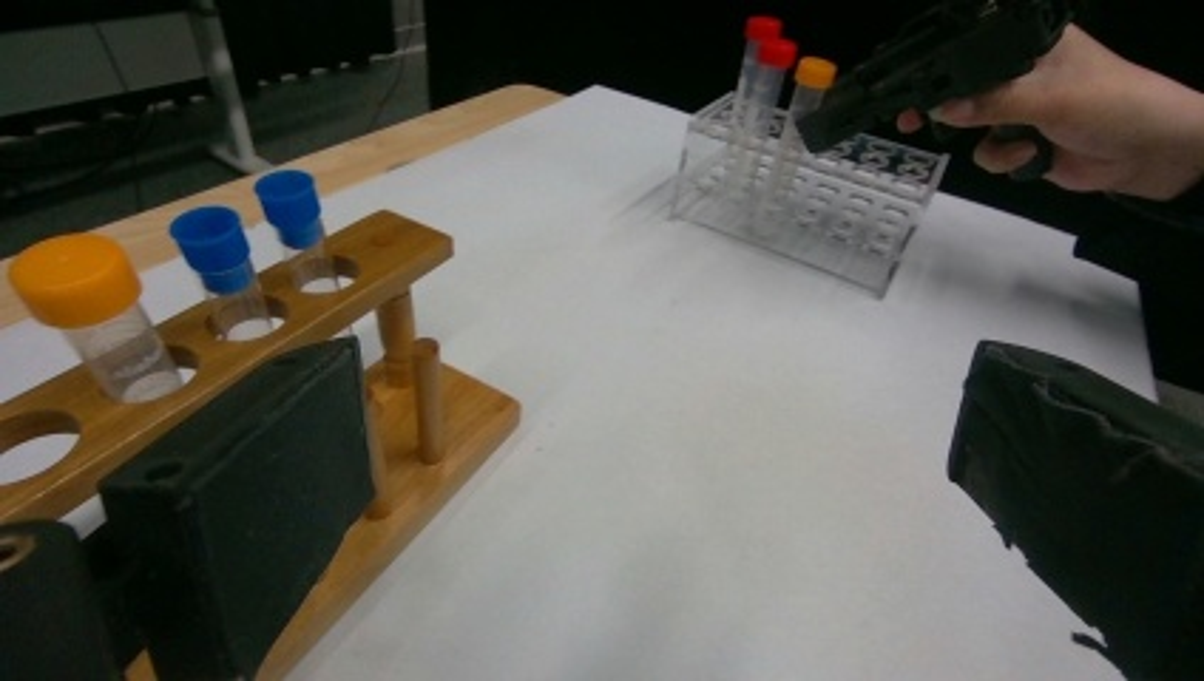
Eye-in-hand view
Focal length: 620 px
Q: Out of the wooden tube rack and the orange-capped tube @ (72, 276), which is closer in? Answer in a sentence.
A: Comparing the wooden tube rack and the orange-capped tube @ (72, 276), the smaller distance from the camera belongs to the orange-capped tube.
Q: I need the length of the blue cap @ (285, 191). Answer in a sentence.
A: Measured along its longest side, the blue cap @ (285, 191) is about 2.2 centimeters.
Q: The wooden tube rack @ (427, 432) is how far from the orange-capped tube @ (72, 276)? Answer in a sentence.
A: distance from the orange-capped tube @ (72, 276) to the wooden tube rack @ (427, 432) is roughly 11.7 centimeters
